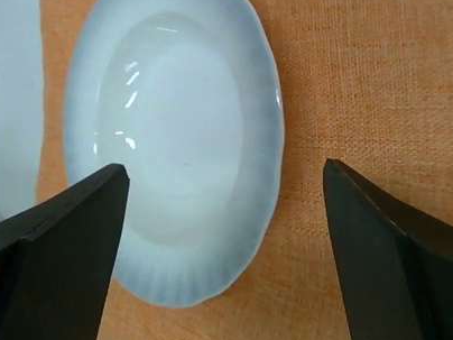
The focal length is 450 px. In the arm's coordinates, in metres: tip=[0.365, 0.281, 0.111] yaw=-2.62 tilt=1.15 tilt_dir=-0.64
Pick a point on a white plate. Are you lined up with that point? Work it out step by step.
White plate: pixel (174, 99)
Going straight down, the gripper lands at: (282, 170)
Error right in the picture ≈ -0.093 m
Error up in the picture ≈ 0.041 m
Picture right, in the arm's axes = (cos(yaw), sin(yaw)) = (cos(-2.62), sin(-2.62)) = (-0.867, -0.498)
Picture up, in the arm's axes = (-sin(yaw), cos(yaw)) = (0.498, -0.867)
Move = error right · picture right + error up · picture up = -0.093 · (-0.867, -0.498) + 0.041 · (0.498, -0.867) = (0.101, 0.011) m
Target = tip + move = (0.365, 0.281) + (0.101, 0.011) = (0.466, 0.292) m
Distance to move = √(0.101² + 0.011²) = 0.102 m
Lined up (within 0.02 m)? 0.102 ≥ 0.02, so no
